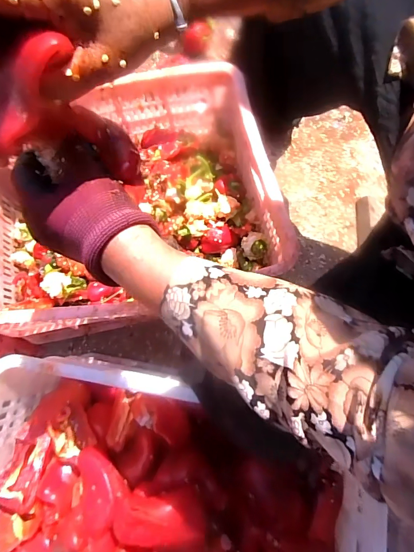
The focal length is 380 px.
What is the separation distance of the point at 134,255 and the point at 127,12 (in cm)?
15.6

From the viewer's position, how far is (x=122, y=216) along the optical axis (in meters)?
0.275

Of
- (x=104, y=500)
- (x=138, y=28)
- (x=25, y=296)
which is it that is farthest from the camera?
(x=25, y=296)

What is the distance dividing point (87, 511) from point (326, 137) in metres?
0.834

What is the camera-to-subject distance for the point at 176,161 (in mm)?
650

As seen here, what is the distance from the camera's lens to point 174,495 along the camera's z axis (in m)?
0.516

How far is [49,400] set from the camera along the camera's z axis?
2.123 ft

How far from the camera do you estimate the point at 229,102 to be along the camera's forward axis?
25.32 inches

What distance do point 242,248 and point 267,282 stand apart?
36.7 centimetres

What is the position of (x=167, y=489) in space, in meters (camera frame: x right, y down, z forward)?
(-0.048, 0.257, 0.522)

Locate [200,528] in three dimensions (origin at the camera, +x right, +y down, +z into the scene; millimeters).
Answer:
(-6, 291, 504)

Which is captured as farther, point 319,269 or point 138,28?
point 319,269

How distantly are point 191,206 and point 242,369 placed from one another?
0.420 m

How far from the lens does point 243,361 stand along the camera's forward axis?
0.265 metres

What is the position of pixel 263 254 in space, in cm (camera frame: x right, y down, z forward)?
(9.8, -4.3, 64.8)

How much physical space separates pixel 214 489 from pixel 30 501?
244mm

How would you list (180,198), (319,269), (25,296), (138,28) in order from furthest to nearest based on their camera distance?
1. (319,269)
2. (25,296)
3. (180,198)
4. (138,28)

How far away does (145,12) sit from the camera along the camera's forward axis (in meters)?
0.214

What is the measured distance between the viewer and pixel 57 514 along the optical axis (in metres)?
0.581

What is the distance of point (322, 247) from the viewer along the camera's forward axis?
823mm

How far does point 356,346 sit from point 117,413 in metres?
0.447

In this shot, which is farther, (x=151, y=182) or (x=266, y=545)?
(x=151, y=182)

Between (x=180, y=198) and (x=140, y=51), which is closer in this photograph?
(x=140, y=51)
